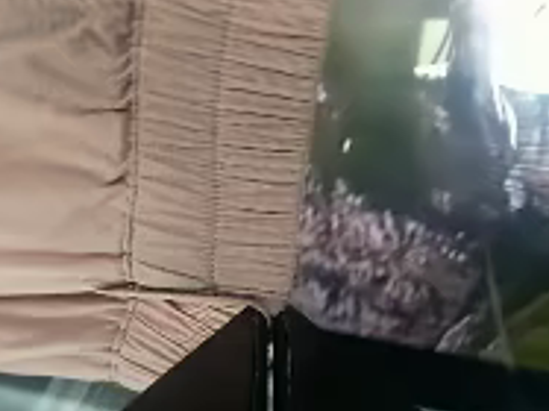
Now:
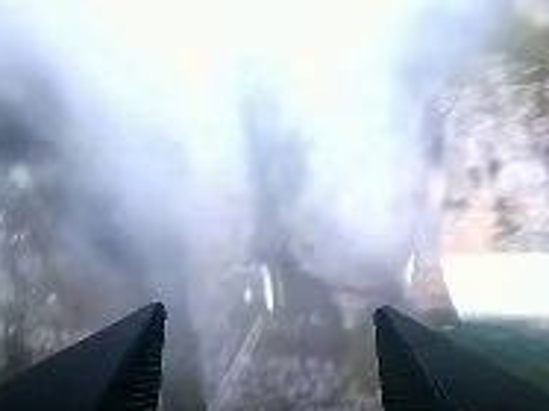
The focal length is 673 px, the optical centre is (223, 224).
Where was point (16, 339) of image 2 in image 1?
out of view
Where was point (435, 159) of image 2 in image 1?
out of view
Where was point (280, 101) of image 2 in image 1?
out of view
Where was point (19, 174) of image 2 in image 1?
out of view
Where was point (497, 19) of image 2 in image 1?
out of view
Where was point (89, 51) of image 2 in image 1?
out of view
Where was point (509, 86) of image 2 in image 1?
out of view
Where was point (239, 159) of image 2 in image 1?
out of view
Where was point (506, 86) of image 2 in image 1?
out of view
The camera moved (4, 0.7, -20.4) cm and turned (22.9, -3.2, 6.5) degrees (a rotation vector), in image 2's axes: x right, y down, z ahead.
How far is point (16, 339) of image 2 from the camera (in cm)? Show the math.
In image 1: out of view, so can't triangulate
Estimated depth ~ 46.4 cm
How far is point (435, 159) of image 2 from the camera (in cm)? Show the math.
In image 1: out of view, so can't triangulate
Estimated depth ~ 38.7 cm
